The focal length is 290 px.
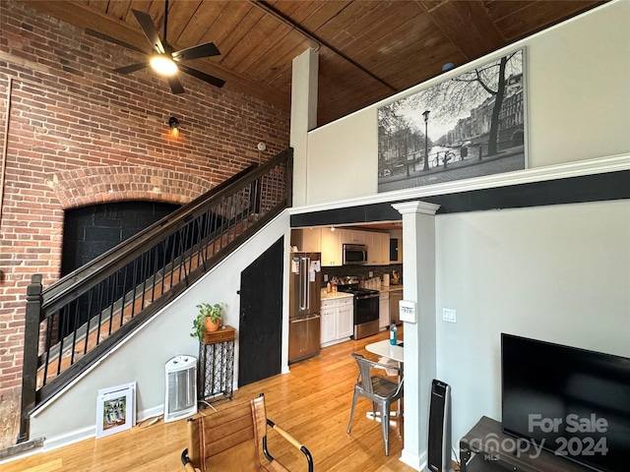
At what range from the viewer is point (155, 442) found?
2791mm

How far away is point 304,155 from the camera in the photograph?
174 inches

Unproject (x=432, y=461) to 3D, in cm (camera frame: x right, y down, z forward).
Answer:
(101, 194, 249)

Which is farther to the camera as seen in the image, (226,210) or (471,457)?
(226,210)

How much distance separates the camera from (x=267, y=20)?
12.5 feet

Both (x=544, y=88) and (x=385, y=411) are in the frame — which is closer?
(x=544, y=88)

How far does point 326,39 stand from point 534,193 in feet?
11.6

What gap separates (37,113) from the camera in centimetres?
350

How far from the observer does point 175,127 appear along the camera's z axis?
4.64m

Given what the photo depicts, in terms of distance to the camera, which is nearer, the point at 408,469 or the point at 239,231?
the point at 408,469

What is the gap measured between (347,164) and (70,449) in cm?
407

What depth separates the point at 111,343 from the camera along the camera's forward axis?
2969 millimetres

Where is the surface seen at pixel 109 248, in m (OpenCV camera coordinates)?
(-2.91, 0.17, 4.13)

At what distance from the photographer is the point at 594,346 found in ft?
6.62

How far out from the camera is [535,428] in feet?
6.62

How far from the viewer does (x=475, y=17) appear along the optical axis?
3686 millimetres

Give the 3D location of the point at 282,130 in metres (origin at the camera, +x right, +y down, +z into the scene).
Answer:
(-0.70, -2.24, 6.16)

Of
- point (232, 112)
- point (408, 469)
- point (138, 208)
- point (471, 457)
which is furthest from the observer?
point (232, 112)

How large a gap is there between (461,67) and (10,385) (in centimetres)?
584

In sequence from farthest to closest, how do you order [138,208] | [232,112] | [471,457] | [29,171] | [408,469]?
[232,112], [138,208], [29,171], [408,469], [471,457]

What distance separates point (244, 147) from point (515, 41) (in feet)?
14.1

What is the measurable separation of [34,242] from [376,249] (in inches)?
251

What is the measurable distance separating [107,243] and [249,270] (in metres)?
2.06
